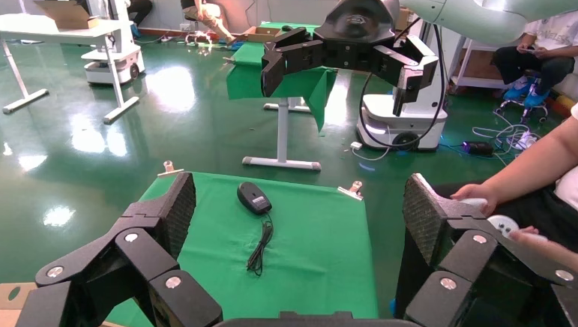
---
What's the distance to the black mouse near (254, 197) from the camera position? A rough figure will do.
0.8 metres
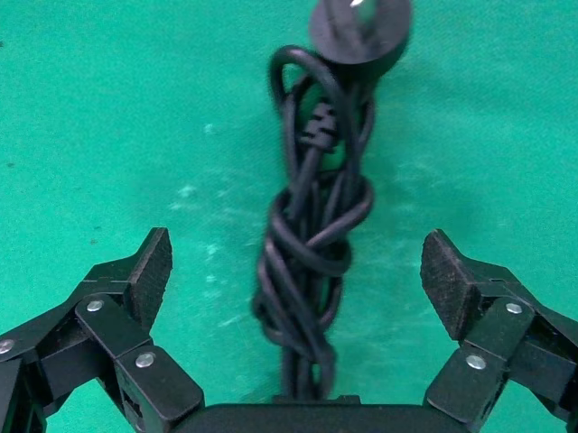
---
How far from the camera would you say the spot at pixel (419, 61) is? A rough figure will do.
0.2 metres
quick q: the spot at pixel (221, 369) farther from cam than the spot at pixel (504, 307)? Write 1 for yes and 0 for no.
1
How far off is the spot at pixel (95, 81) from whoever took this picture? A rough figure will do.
0.2 metres
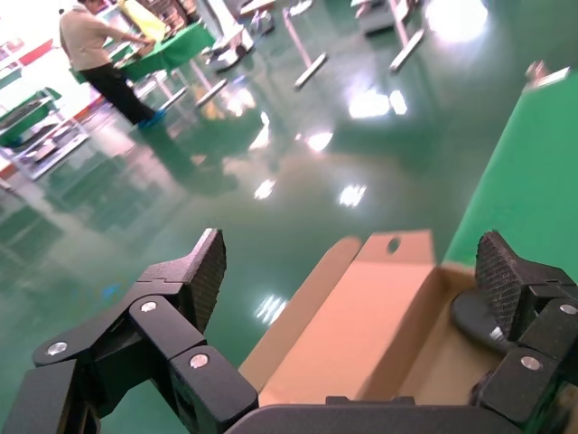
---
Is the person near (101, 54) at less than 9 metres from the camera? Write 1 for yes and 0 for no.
1
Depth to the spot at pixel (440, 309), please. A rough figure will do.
0.5 metres
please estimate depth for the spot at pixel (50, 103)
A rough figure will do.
4.4 metres
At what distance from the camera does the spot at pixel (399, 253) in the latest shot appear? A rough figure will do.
0.5 metres
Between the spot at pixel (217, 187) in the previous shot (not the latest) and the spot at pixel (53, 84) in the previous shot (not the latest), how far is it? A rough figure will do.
0.1 metres
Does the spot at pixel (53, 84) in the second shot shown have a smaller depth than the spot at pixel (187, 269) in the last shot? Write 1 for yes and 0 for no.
0
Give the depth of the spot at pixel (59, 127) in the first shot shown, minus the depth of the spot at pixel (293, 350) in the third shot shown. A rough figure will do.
2.3 metres
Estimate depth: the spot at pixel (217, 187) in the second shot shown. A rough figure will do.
0.2 metres
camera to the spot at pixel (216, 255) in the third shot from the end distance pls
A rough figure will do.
0.7 metres
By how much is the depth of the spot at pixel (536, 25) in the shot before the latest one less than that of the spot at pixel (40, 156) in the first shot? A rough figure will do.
2.3 metres
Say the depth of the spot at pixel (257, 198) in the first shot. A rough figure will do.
0.8 metres
